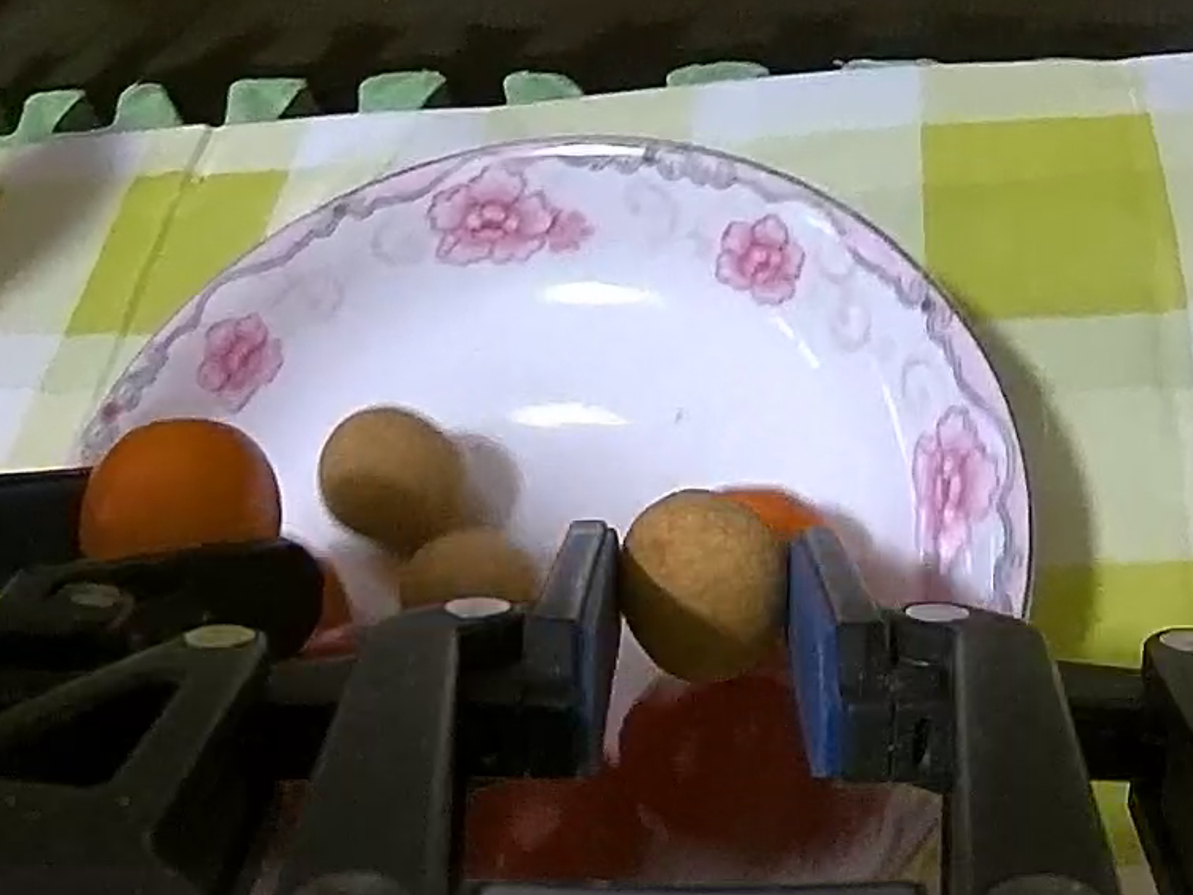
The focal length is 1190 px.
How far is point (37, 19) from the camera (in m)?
0.335
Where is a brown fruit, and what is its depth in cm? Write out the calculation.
Position in the image: (705, 578)
Edge pixels: (702, 491), (702, 681)
Size in the image = 681 − 491 = 190 px
Actual size ≈ 2.3 cm
Distance from the camera = focal length × actual size / size in the image = 1190 × 2.3 / 190 = 14.4 cm
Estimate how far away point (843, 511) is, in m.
0.207
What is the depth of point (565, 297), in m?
0.246
